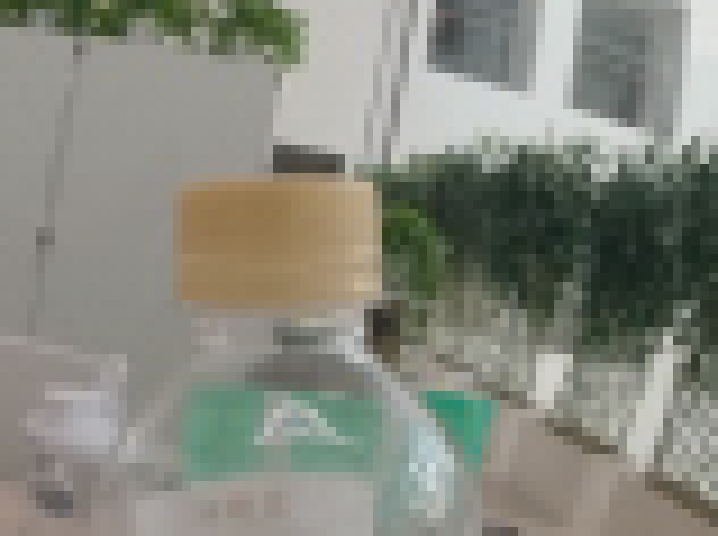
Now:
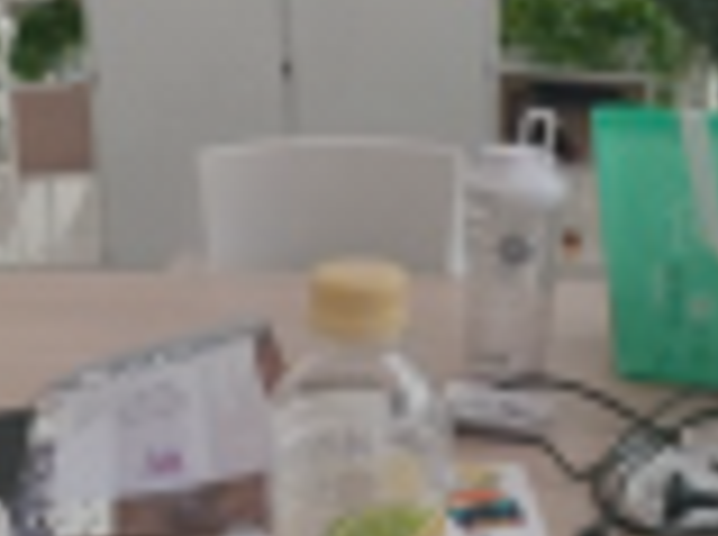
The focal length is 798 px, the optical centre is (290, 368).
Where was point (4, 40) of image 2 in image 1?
out of view
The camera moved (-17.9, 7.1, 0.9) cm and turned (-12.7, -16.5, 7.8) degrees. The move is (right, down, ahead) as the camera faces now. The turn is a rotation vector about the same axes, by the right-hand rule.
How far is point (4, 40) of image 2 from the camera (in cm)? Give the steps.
Same point in image 1: out of view, so can't triangulate
Estimated depth ≈ 304.1 cm
